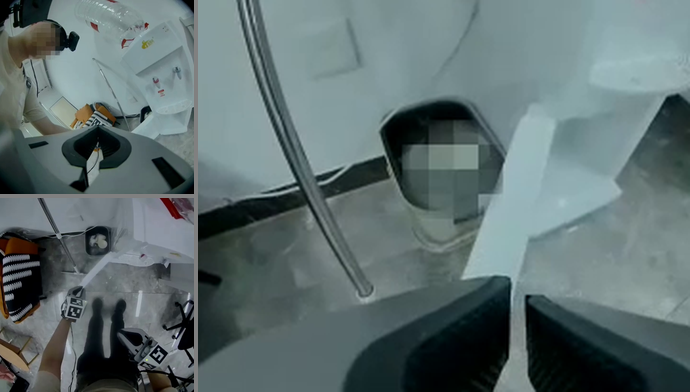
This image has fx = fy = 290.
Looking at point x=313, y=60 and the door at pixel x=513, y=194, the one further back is point x=313, y=60.
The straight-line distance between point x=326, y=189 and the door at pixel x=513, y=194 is 59.4 cm.
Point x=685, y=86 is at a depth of 27.8 cm.
